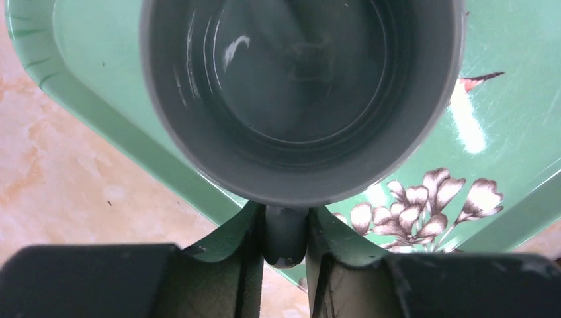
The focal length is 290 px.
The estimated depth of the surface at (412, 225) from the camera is 19.1cm.
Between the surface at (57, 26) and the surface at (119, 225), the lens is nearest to the surface at (57, 26).
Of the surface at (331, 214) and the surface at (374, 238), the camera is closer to the surface at (331, 214).
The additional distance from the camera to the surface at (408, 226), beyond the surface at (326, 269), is 11.4cm.
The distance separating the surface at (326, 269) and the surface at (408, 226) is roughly 13.5cm.
